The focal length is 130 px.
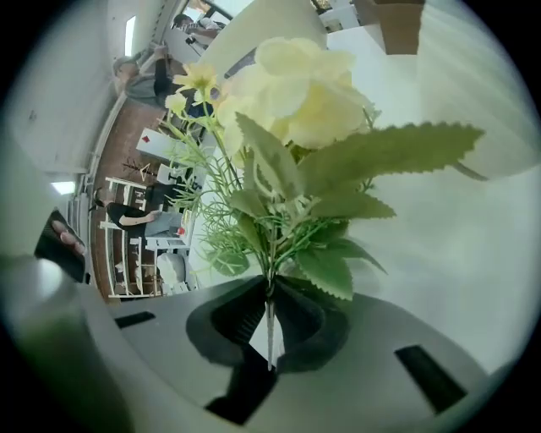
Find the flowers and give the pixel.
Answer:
[287, 111]

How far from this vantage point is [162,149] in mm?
2243

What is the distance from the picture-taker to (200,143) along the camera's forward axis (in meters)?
3.08
